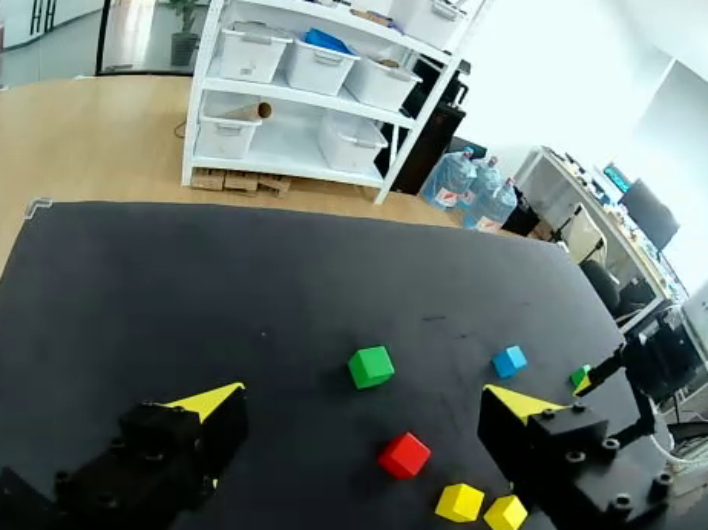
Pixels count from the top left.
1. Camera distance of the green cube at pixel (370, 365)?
29.4 centimeters.
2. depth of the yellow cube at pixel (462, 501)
22.6 centimeters.
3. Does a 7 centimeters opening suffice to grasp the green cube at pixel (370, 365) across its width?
Yes.
